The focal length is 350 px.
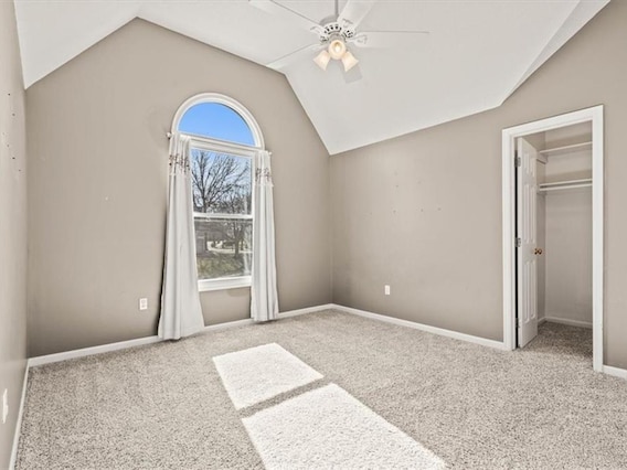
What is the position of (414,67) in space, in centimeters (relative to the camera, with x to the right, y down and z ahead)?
(102, -169, 349)

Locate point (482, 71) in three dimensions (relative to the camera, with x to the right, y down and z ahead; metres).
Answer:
(1.57, -1.52, 3.17)

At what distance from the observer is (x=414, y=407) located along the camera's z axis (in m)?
2.22

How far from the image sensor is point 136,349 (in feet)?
11.4

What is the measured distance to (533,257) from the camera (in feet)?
12.2

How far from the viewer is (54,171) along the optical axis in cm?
319

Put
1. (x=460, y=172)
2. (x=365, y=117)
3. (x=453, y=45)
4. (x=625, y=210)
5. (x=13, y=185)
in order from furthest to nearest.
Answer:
(x=365, y=117)
(x=460, y=172)
(x=453, y=45)
(x=625, y=210)
(x=13, y=185)

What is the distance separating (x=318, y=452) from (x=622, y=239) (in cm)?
270

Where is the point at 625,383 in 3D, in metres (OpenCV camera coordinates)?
(2.29, 1.09, 2.47)

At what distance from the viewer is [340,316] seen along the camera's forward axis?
4778 mm

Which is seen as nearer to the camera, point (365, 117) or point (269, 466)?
point (269, 466)

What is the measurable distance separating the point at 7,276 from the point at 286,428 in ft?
5.36

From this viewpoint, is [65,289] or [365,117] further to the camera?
[365,117]

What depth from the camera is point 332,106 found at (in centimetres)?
456

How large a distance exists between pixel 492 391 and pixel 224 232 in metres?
3.27

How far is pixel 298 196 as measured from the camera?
493 cm

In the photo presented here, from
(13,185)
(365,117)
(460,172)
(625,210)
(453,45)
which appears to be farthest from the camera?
(365,117)

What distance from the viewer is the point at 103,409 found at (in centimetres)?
230

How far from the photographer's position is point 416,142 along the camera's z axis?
13.4ft

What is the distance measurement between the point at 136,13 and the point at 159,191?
68.1 inches

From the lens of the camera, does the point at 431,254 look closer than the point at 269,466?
No

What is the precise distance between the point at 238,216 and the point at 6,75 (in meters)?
2.80

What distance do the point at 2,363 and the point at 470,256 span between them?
11.9 feet
